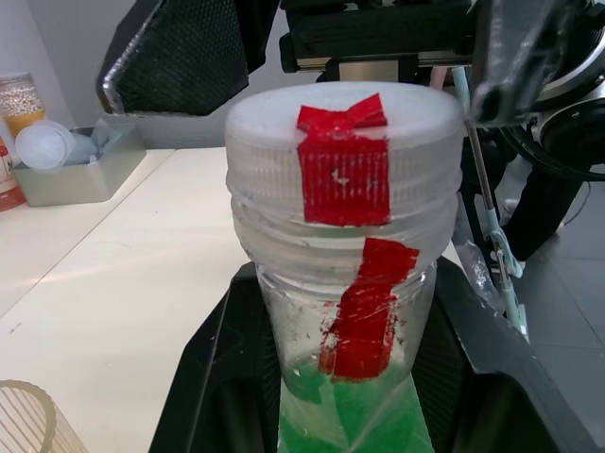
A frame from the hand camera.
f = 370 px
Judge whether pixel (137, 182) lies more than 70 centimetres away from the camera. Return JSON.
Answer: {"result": false}
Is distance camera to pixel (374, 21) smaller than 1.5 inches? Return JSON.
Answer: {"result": false}
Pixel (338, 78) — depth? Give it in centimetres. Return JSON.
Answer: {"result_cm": 10.5}
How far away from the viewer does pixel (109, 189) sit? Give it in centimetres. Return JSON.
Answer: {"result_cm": 48.1}
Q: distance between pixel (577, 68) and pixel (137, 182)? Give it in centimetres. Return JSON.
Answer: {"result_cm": 50.2}
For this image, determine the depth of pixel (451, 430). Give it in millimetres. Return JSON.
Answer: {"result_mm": 60}
